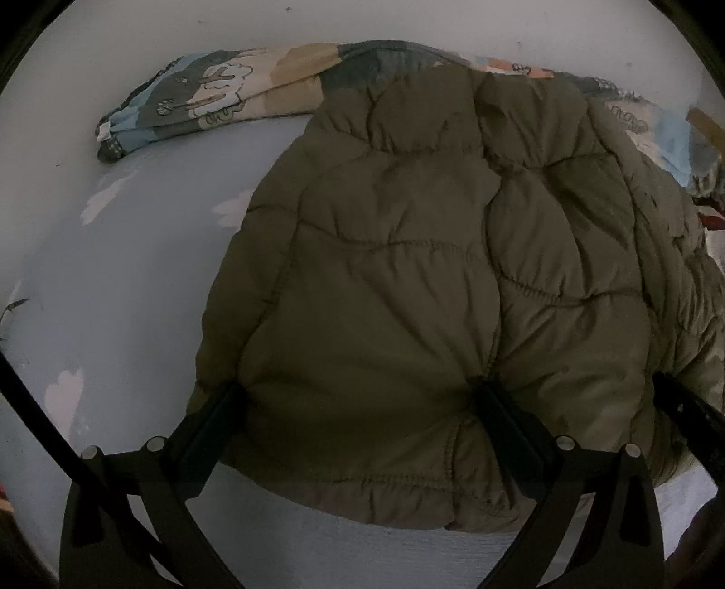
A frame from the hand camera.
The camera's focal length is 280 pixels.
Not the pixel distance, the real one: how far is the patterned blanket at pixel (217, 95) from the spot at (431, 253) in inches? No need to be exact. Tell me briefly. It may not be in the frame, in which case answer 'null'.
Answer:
Straight line: 22 inches.
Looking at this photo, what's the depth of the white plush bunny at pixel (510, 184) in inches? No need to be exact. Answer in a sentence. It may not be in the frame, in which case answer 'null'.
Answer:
null
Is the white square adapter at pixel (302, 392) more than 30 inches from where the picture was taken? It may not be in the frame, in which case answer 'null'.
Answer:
null
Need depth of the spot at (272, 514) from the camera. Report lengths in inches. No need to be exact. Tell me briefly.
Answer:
About 5 inches.
